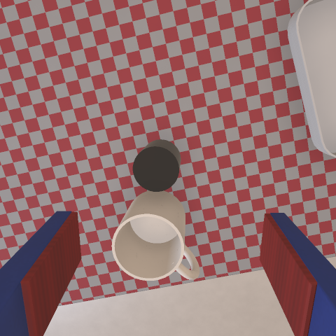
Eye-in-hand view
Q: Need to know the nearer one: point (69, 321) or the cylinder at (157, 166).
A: The cylinder at (157, 166) is nearer the lens.
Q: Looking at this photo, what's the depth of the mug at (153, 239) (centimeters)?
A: The mug at (153, 239) sits about 40.9 cm away.
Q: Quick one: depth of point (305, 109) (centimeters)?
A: Roughly 36.0 cm from the viewpoint.
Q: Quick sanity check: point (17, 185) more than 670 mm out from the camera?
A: no
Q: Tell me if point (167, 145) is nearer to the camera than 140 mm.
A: no
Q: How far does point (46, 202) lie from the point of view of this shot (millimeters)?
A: Point (46, 202) sits about 412 mm away.
